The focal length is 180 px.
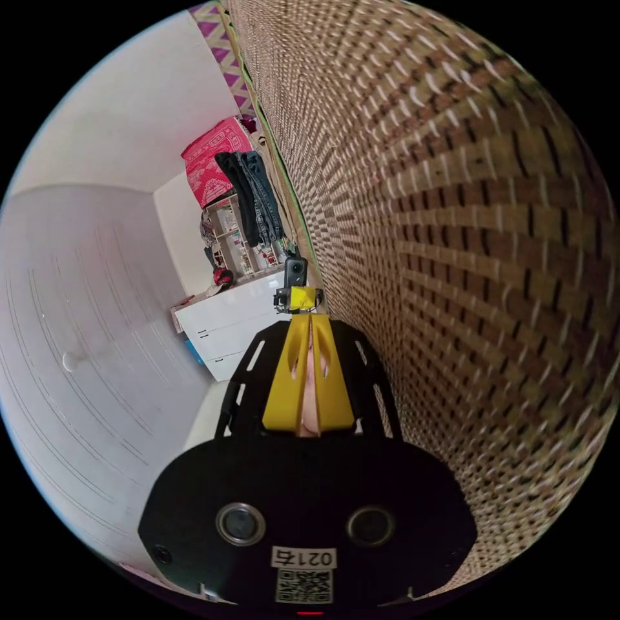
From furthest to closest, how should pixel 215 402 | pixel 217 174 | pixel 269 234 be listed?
pixel 215 402, pixel 217 174, pixel 269 234

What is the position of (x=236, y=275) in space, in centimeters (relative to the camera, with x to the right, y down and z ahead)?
(-122.5, -66.4, 273.1)

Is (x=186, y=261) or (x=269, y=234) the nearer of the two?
(x=269, y=234)

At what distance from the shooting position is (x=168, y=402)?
6.278ft

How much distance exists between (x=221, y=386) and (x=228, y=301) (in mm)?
1516

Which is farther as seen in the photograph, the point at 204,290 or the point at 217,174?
the point at 204,290

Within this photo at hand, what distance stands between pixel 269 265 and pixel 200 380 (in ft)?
7.427

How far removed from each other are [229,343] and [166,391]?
1.194m

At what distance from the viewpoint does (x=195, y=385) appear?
2526 mm

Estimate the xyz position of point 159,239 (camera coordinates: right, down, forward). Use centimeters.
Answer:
(-275.0, -138.6, 240.8)

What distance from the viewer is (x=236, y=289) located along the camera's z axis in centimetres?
232.5

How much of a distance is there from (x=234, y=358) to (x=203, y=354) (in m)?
0.560

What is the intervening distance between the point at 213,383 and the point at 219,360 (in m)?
0.577

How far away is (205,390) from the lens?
269.6 centimetres

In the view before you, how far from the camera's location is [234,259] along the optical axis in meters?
2.689

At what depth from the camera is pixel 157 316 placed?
2183mm

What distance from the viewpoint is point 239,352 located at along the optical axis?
8.845 ft

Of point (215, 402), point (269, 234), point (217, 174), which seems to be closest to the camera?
point (269, 234)

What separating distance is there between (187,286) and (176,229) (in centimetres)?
106.9

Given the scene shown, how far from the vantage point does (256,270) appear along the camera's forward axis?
2685 millimetres

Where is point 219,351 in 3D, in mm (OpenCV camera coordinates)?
(-1501, 535, 2671)

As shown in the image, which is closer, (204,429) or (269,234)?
(269,234)

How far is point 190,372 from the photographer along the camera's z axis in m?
2.529
